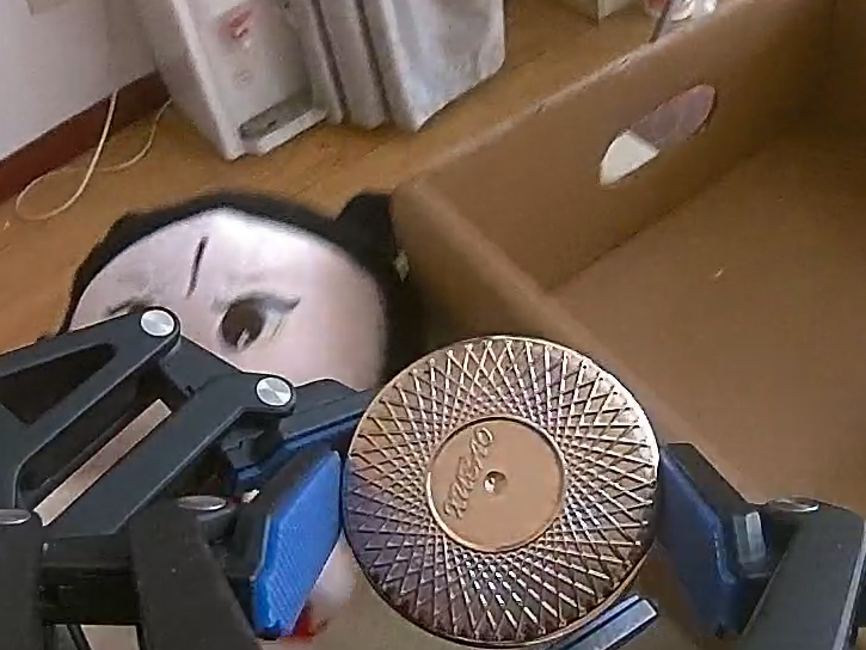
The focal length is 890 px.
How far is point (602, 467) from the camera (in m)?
0.124
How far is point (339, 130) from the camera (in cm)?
141.5
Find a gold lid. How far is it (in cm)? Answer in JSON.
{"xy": [502, 470], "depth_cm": 12.6}
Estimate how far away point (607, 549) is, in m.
0.120
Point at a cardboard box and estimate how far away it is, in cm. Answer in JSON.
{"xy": [787, 270], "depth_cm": 43.1}
